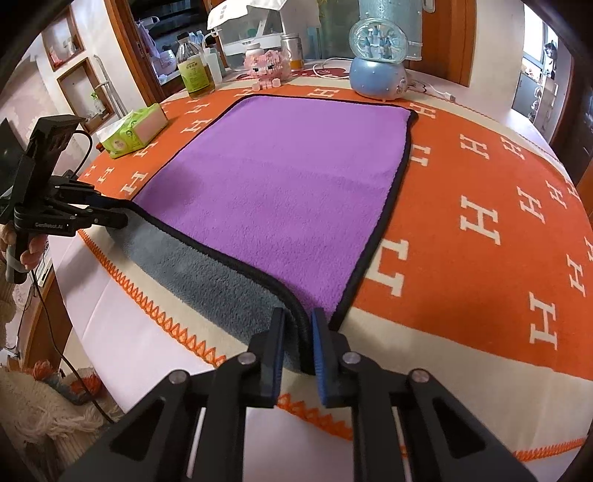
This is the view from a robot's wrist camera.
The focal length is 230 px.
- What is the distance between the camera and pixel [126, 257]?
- It's 7.6 inches away.
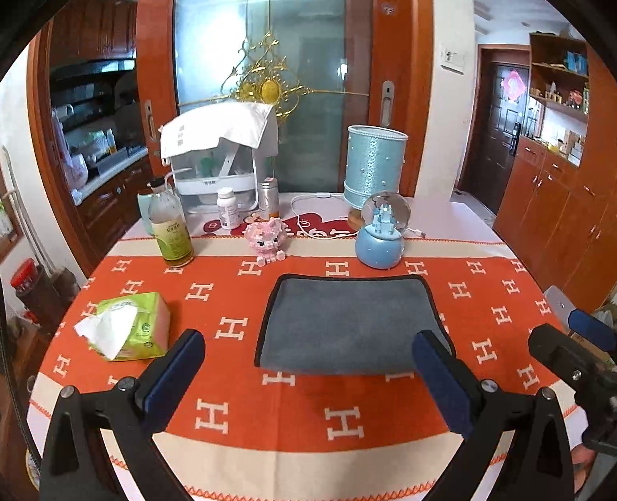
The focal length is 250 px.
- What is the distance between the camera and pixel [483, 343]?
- It's 13.2 inches away.
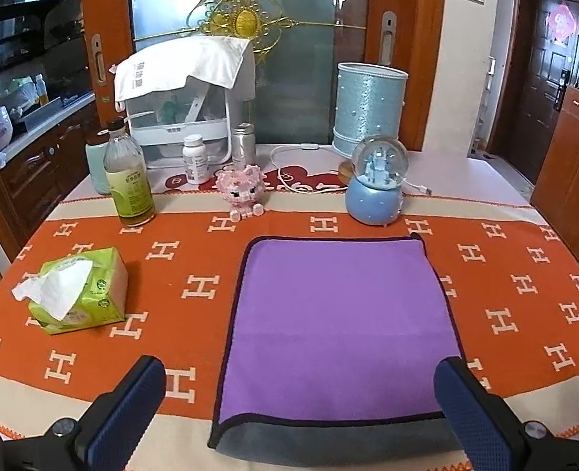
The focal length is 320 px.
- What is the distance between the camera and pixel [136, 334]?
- It's 14.6 inches away.
